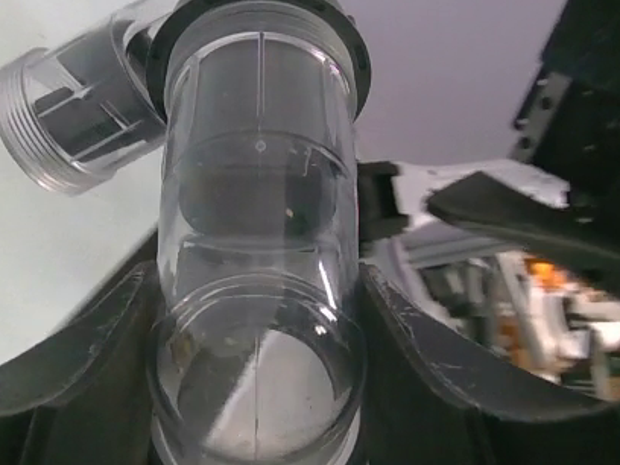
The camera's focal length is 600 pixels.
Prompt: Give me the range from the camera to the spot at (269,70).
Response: ~0.149 metres

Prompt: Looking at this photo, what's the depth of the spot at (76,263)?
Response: ~0.409 metres

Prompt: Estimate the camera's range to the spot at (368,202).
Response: ~0.510 metres

